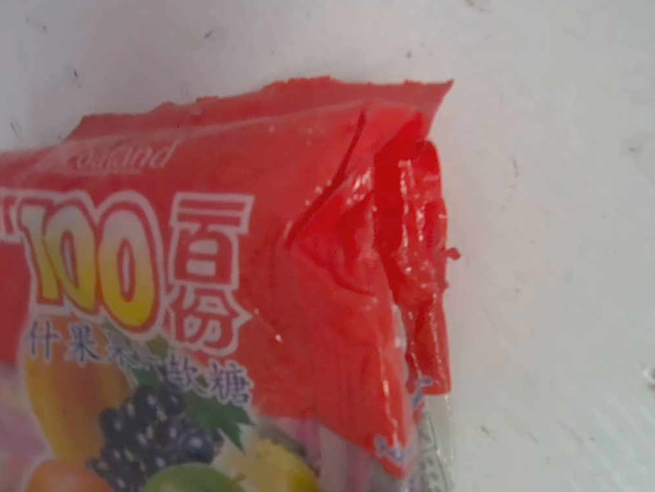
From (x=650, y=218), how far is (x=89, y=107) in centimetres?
18.5

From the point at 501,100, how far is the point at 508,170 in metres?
0.017

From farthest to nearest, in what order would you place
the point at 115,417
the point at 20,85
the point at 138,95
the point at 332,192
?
1. the point at 20,85
2. the point at 138,95
3. the point at 115,417
4. the point at 332,192

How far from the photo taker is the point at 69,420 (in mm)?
105

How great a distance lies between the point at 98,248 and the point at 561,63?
0.378ft

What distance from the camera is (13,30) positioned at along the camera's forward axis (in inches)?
7.03

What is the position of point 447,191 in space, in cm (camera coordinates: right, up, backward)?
(3.3, 1.4, -12.0)

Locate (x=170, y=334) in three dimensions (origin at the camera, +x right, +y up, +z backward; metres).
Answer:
(-0.033, -0.018, -0.091)

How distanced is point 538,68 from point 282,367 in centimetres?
9.1

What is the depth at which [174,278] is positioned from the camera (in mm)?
89

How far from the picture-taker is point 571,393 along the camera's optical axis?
0.118 metres

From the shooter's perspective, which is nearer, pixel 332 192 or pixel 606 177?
pixel 332 192

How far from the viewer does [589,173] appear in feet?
0.357

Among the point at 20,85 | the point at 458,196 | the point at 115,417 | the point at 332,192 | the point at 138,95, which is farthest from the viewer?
the point at 20,85

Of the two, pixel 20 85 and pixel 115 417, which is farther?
pixel 20 85

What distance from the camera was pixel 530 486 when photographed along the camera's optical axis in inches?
4.94

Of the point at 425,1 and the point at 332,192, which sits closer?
the point at 332,192

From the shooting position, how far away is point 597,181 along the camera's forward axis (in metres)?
0.108

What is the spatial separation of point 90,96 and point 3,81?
5.2 cm

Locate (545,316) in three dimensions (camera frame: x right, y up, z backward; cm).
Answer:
(5.7, -1.7, -11.7)

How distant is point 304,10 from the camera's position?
0.426 ft

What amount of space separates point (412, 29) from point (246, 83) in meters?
0.053

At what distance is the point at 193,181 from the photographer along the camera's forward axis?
0.285 feet
